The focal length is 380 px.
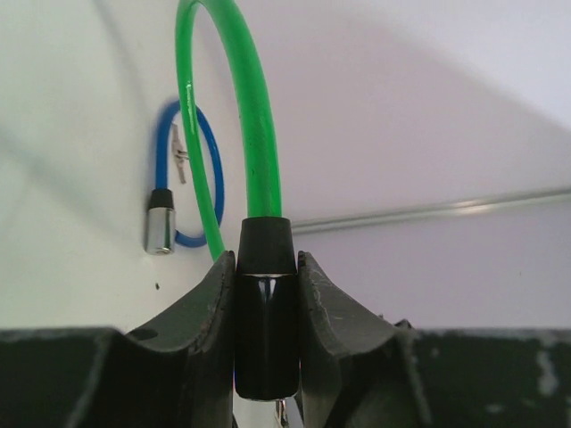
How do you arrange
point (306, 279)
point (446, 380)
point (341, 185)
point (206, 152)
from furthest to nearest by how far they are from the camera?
point (341, 185) → point (206, 152) → point (306, 279) → point (446, 380)

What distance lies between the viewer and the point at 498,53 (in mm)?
643

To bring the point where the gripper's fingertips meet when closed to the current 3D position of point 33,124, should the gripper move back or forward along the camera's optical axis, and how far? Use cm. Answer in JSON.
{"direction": "forward", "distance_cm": 8.2}

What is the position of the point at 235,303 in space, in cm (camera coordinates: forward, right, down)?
(11.8, -1.5, 2.8)

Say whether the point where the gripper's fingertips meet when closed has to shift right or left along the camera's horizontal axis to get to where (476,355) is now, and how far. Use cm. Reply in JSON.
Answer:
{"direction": "right", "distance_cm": 2.3}

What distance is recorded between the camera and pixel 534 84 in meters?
0.700

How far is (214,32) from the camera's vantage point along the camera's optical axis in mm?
588

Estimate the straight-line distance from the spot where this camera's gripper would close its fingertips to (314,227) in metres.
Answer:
0.885

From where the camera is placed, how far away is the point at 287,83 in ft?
2.187

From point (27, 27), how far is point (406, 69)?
0.573 meters

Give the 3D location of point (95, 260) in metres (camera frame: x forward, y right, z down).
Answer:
(0.272, -0.137, 0.034)

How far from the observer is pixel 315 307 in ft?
0.303

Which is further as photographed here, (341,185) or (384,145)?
(341,185)

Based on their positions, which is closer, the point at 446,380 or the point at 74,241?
the point at 446,380

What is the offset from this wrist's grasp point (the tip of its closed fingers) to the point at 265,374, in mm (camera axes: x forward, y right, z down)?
(-38, 1, 29)

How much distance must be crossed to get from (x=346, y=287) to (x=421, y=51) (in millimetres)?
544

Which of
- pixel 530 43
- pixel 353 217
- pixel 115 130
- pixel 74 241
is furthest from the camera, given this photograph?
pixel 353 217

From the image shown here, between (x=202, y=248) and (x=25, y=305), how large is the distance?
271 millimetres

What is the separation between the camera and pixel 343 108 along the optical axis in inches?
28.25

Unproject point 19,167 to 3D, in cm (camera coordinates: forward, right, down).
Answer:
(21.5, -15.4, -2.7)

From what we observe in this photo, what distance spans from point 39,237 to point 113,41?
202 mm

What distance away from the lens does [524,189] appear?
95.6cm

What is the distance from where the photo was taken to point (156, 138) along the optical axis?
1.290 feet

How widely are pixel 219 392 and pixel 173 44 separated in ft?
1.563

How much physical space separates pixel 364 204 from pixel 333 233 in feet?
0.374

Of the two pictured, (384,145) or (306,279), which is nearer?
(306,279)

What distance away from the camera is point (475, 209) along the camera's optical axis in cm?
98.3
